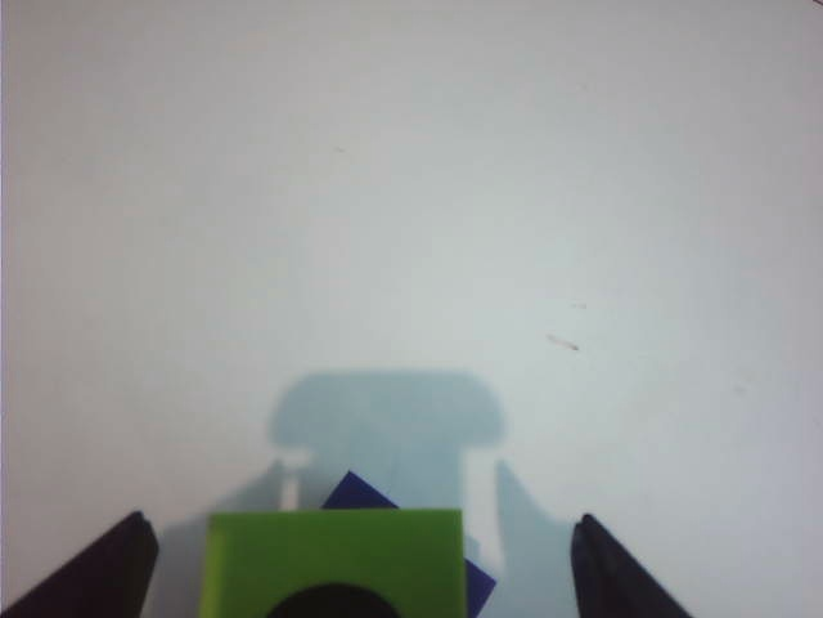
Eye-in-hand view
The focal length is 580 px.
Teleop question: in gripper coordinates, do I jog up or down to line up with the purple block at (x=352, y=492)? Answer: Down.
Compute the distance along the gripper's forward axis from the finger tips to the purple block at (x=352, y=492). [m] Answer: Around 0.052 m.
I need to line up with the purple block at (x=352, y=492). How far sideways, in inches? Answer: 0.4 in to the left.
